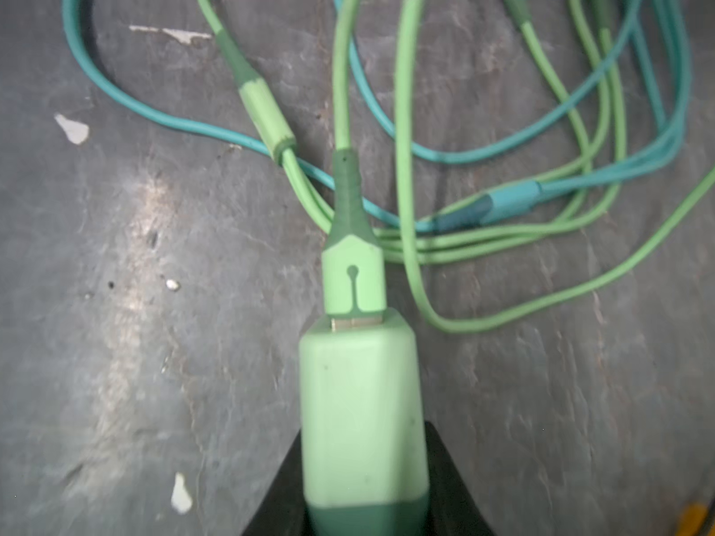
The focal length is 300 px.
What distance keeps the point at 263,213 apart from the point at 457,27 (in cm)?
10.5

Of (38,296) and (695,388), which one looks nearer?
(38,296)

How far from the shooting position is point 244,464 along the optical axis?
4.03 inches

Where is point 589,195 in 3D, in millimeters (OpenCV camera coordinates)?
(101, -29, 127)

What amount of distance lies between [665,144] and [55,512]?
0.254 m

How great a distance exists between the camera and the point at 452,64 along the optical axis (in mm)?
119

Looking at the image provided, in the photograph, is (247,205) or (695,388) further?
(695,388)

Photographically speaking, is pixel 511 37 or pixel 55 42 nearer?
pixel 55 42

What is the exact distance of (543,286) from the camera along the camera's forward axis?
0.122 metres

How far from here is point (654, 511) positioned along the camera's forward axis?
0.414 feet

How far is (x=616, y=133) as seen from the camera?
0.128 meters

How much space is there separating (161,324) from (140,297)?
0.011 meters

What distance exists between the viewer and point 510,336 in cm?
11.9

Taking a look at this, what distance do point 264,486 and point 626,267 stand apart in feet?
0.548

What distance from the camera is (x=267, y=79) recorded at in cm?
10.8

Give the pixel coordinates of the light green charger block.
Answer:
(361, 394)

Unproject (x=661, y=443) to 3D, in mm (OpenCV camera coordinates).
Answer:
(133, 72, 128)

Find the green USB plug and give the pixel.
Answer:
[353, 282]

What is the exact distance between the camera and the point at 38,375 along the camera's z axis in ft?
0.311
